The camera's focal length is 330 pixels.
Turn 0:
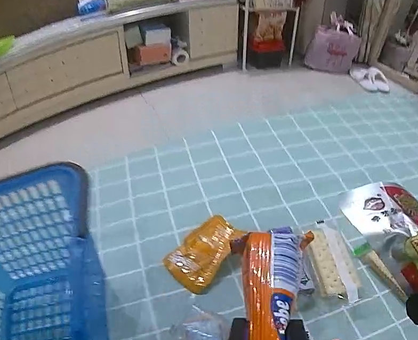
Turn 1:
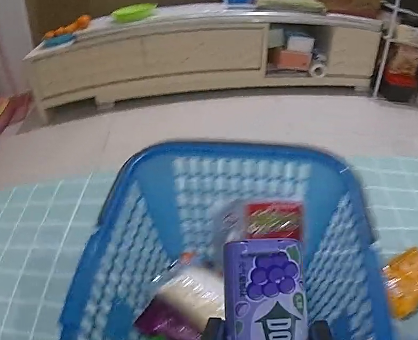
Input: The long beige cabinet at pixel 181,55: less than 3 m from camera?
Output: yes
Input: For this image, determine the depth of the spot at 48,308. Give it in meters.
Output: 0.285 m
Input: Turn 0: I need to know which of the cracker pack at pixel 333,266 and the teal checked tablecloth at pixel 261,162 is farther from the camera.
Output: the teal checked tablecloth
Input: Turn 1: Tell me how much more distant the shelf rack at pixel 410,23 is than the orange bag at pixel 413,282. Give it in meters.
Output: 1.032 m
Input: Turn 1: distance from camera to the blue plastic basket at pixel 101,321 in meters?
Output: 0.178 m
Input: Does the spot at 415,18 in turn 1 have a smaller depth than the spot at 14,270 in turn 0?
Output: no
